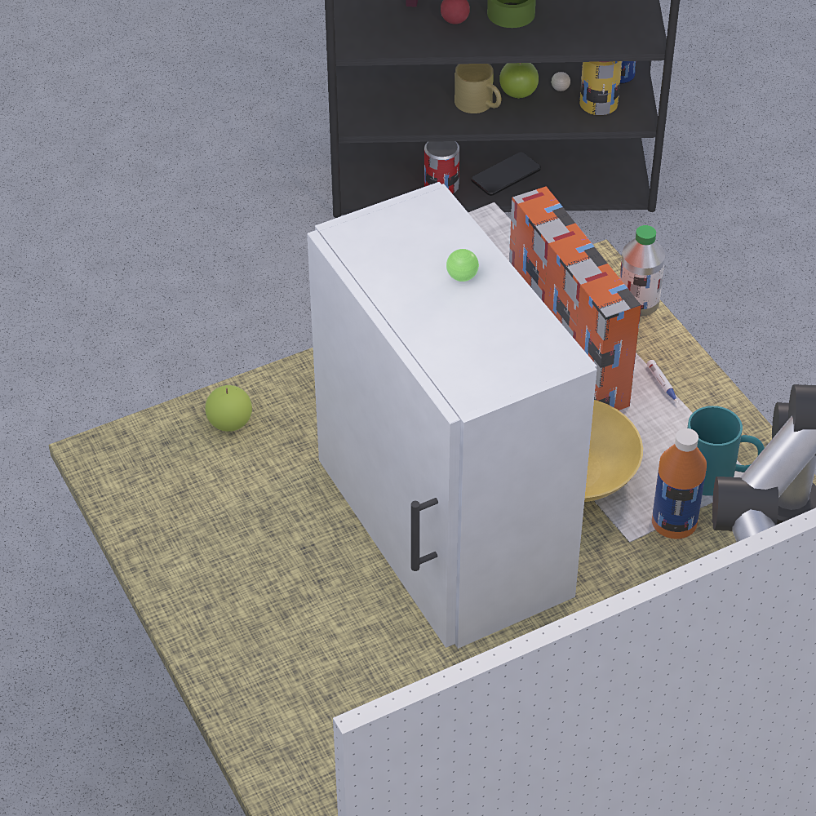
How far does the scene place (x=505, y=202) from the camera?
13.965 ft

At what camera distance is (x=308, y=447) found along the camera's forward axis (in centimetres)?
288.0

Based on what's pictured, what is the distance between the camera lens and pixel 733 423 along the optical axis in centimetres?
278.6

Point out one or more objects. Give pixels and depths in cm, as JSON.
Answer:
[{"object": "bottle", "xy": [679, 487], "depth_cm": 268.2}]

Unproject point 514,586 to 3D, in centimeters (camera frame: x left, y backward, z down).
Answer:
(-13.9, -260.2, 23.2)

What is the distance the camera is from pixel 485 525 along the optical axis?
2.48 metres

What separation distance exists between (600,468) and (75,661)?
110.7cm

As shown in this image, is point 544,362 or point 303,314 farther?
point 303,314

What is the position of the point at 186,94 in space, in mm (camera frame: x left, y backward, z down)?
(503, -4541, -713)

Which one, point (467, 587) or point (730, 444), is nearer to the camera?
point (467, 587)

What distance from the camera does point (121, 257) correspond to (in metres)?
4.17

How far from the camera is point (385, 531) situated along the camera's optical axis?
105.96 inches

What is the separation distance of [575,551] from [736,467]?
1.070ft

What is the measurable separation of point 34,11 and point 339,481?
235.5 cm

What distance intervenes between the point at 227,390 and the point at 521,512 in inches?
22.24

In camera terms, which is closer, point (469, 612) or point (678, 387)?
point (469, 612)

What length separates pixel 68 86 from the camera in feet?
14.97

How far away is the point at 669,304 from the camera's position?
4065 mm
